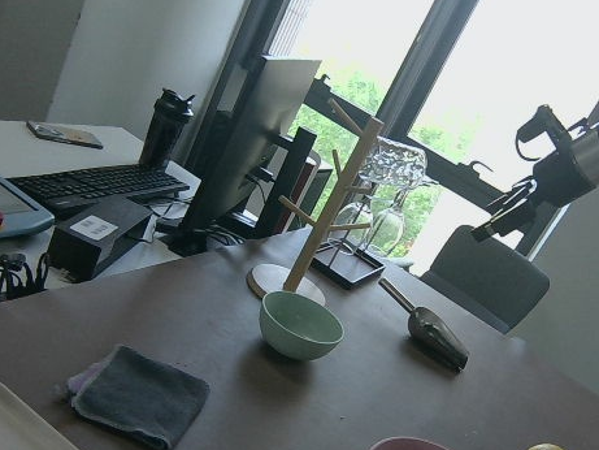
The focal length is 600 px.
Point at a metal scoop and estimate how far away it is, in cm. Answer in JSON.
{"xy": [428, 327], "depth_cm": 116.0}
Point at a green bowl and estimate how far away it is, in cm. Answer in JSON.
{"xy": [300, 340], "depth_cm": 84.0}
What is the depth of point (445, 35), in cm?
283.4
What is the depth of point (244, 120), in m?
0.97
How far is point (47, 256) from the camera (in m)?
0.84
